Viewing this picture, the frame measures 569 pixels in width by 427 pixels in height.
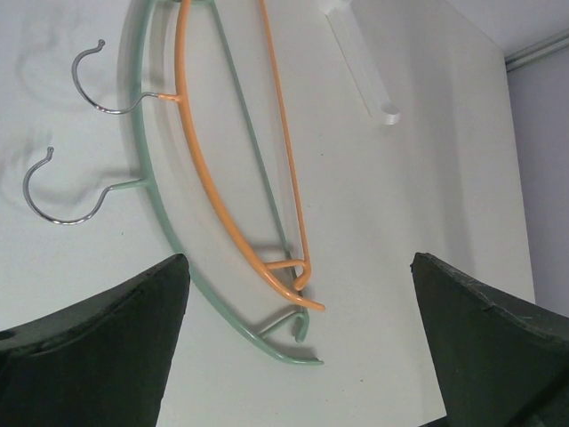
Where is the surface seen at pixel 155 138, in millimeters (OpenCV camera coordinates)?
(-107, -63, 324)

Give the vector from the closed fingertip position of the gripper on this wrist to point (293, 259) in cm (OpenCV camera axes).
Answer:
(0.3, 2.7, 22.6)

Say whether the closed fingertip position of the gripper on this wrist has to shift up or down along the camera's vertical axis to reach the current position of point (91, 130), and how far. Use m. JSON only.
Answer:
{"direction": "up", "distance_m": 0.081}

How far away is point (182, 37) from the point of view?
33.7 cm

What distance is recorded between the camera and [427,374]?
1.601 ft

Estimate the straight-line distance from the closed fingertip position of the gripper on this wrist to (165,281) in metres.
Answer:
0.051

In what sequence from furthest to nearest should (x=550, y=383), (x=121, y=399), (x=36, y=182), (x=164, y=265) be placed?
1. (x=36, y=182)
2. (x=164, y=265)
3. (x=121, y=399)
4. (x=550, y=383)

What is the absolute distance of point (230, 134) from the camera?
14.50 inches

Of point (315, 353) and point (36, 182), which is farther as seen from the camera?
point (315, 353)

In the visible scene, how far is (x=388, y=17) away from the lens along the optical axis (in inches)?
22.32

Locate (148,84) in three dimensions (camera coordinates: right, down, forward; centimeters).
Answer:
(-11.5, -10.9, 32.8)

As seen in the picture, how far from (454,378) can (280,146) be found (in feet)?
1.056

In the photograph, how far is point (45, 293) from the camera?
262 millimetres

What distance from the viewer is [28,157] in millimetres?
270

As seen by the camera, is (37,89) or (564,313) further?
(564,313)

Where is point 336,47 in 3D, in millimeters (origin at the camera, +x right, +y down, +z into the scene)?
(67, -212, 484)

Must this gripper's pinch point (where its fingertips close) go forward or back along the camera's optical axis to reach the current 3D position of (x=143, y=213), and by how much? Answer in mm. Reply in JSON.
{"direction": "forward", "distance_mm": 159}

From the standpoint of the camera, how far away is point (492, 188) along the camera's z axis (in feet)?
2.258

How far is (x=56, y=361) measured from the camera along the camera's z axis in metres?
0.072

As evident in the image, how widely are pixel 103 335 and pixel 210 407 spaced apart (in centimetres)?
26.2

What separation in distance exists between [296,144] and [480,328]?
0.343 m

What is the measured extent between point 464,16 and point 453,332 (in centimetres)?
82.3

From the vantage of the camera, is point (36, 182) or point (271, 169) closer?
point (36, 182)

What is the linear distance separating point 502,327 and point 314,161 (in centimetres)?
35.8

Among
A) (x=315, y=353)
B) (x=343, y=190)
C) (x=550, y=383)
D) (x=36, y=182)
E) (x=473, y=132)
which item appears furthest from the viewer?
(x=473, y=132)

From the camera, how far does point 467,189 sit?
628mm

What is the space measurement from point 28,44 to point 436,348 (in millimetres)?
326
